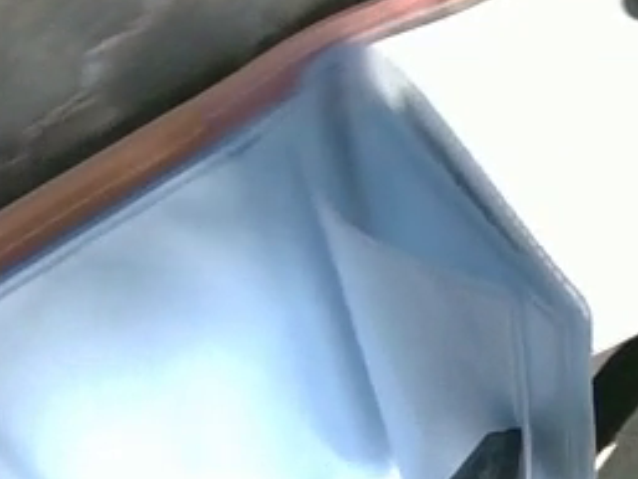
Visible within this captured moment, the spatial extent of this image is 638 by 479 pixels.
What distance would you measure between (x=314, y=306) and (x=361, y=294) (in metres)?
0.01

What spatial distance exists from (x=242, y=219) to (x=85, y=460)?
40 millimetres

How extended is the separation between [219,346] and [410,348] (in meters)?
0.03

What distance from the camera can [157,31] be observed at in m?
0.15

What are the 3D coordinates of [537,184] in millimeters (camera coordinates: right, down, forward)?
(42, -11, 207)

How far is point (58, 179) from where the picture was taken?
0.15m

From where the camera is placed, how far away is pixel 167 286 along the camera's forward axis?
0.16 m

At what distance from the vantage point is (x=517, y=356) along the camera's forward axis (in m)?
0.13

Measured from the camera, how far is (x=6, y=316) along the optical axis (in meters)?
0.14

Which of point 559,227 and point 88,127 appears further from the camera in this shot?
point 559,227

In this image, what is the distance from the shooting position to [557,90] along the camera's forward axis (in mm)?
196

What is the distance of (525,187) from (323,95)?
0.06 m

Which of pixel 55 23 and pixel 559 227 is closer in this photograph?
pixel 55 23

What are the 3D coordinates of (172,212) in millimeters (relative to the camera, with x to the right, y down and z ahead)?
(-18, -3, 152)

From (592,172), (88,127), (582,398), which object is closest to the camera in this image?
(582,398)

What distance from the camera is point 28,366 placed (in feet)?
0.49

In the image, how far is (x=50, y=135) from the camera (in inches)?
5.73

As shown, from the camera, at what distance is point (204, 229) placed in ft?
0.52

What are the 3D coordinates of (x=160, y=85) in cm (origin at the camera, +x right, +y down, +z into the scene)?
(-1.9, -2.0, 15.1)

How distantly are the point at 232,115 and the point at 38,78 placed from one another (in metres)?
0.03

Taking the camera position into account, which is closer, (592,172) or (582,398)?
(582,398)

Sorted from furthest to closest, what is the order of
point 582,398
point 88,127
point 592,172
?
1. point 592,172
2. point 88,127
3. point 582,398
